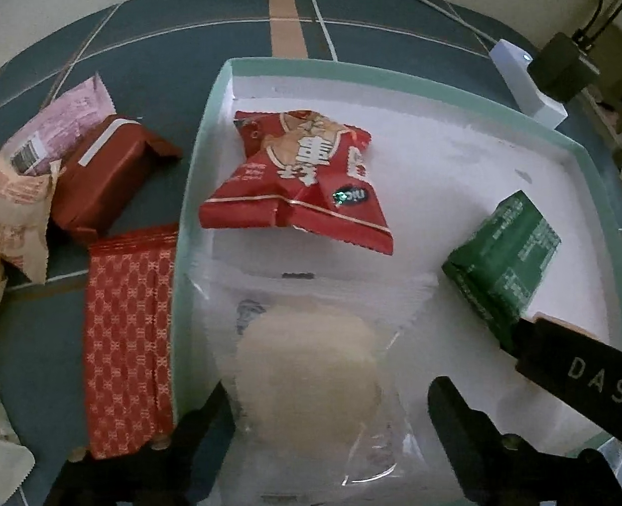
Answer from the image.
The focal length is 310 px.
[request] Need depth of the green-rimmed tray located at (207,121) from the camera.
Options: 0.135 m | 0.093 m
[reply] 0.135 m
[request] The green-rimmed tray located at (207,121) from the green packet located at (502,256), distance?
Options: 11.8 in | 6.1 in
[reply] 6.1 in
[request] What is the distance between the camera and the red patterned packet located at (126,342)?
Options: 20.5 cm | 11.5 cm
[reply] 11.5 cm
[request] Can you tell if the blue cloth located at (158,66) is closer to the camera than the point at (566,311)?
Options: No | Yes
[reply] No
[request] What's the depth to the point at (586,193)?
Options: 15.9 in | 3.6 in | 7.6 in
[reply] 7.6 in
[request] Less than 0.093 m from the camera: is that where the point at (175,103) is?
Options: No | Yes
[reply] No
